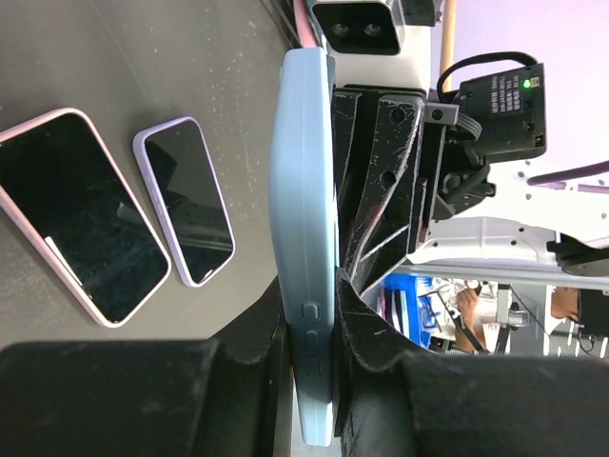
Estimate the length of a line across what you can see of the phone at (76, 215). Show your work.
Real span ≈ 15.3 cm
Opposite edges: (23, 124), (134, 315)
Span in pixels = √((134 − 23)² + (315 − 124)²) = 221 px
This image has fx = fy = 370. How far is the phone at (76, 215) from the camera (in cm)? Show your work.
Distance = focal length × real span ÷ span in pixels = 370 × 15.3 ÷ 221 = 25.6 cm
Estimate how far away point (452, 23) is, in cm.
63.4
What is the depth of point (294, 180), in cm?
6.6
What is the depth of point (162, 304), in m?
0.332
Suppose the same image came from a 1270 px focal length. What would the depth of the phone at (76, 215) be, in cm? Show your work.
Distance = focal length × real span ÷ span in pixels = 1270 × 15.3 ÷ 221 = 87.9 cm
